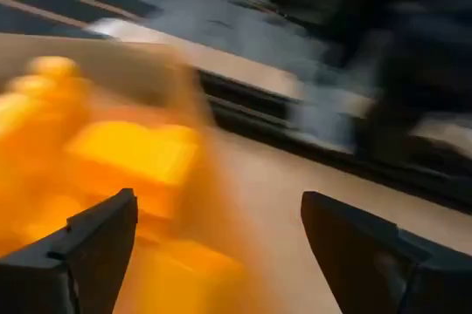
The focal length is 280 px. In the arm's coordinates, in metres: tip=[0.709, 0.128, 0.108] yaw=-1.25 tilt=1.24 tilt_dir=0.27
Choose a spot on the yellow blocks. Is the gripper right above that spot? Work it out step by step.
Yellow blocks: at (122, 157)
Where the gripper would land: (202, 269)
Offset right in the image ~ -0.048 m
Offset up in the image ~ 0.054 m
Image right, in the arm's axes = (cos(yaw), sin(yaw)) = (cos(-1.25), sin(-1.25)) = (0.315, -0.949)
Image up, in the arm's axes = (-sin(yaw), cos(yaw)) = (0.949, 0.315)
Move = offset right * image right + offset up * image up = -0.048 * (0.315, -0.949) + 0.054 * (0.949, 0.315) = (0.036, 0.063) m
Target = tip + move = (0.709, 0.128) + (0.036, 0.063) = (0.745, 0.191) m
Distance to move = sqrt(0.036**2 + 0.063**2) = 0.073 m
Lined up (within 0.02 m)? 0.073 >= 0.02, so no
